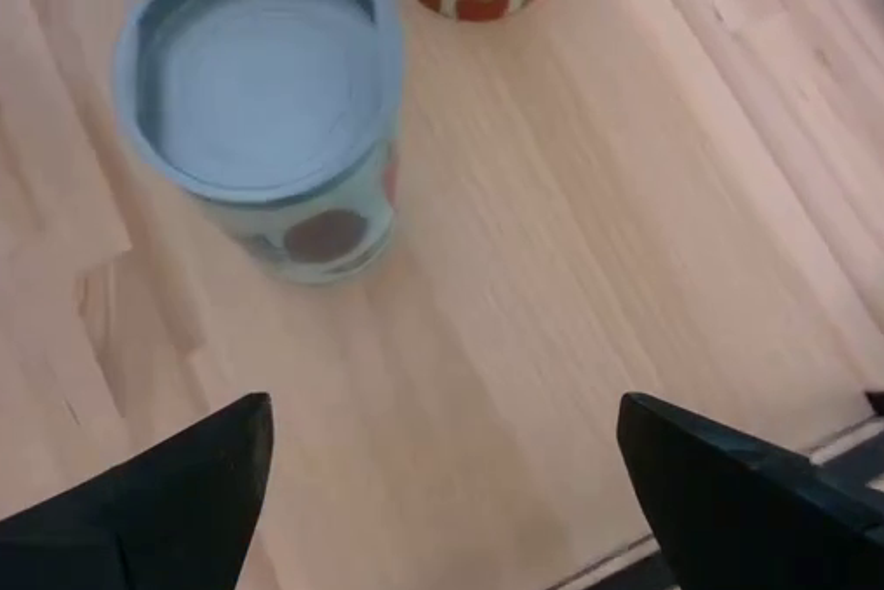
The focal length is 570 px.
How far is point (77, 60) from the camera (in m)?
0.38
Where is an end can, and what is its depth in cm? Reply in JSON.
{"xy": [267, 120], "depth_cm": 12.5}
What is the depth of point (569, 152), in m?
0.20
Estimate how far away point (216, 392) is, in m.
0.34
